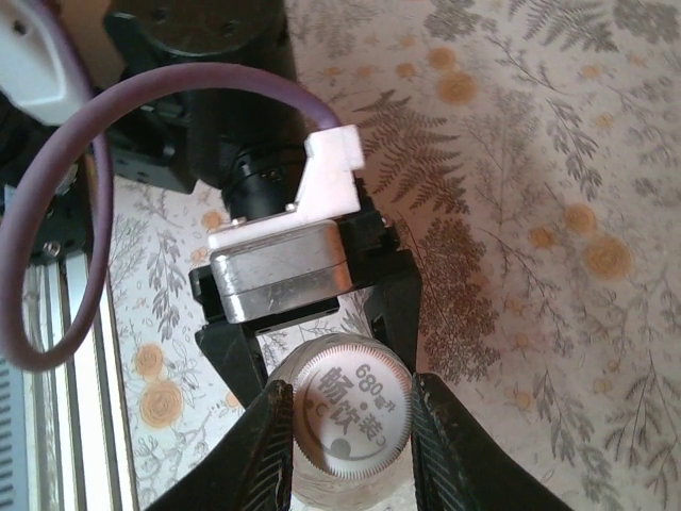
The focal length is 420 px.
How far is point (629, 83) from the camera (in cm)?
39.7
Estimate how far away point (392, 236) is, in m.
0.199
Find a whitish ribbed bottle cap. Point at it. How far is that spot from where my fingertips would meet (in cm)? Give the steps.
Where the fingertips would meet: pixel (350, 398), depth ≈ 9.6 cm
Whitish ribbed bottle cap: pixel (353, 389), depth ≈ 9.3 cm
Forward = object depth - fingertip depth = 9.3 - 9.6 = -0.3 cm
Right of the fingertips ≈ 0.1 cm
Down from the fingertips ≈ -0.3 cm
Distance = sqrt(forward^2 + right^2 + down^2) = sqrt((-0.3)^2 + 0.1^2 + (-0.3)^2) = 0.4 cm
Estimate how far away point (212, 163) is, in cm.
20.6
